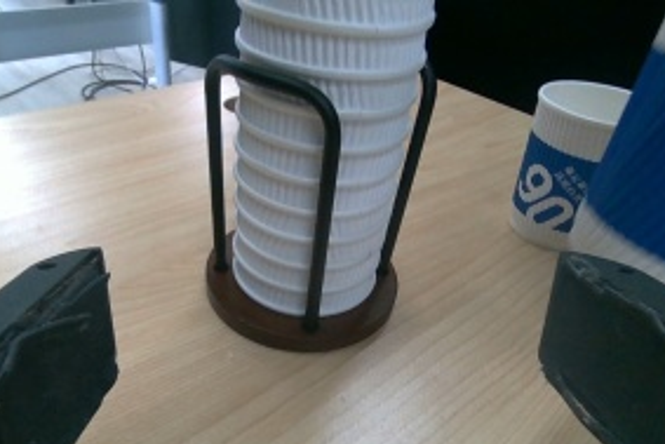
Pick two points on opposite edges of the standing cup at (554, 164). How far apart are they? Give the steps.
Real size: about 10.8 cm
Endpoints: (525, 238), (588, 83)
Size in the image = sqrt((588 - 525)^2 + (238 - 83)^2) = 167 px
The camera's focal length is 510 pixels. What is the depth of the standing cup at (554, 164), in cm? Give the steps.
Depth = focal length * real size / size in the image = 510 * 10.8 / 167 = 33.0 cm
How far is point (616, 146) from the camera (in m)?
0.166
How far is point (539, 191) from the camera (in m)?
0.330
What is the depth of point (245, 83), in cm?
20.3
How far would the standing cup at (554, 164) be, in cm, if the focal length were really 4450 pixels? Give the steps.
Depth = focal length * real size / size in the image = 4450 * 10.8 / 167 = 287.8 cm
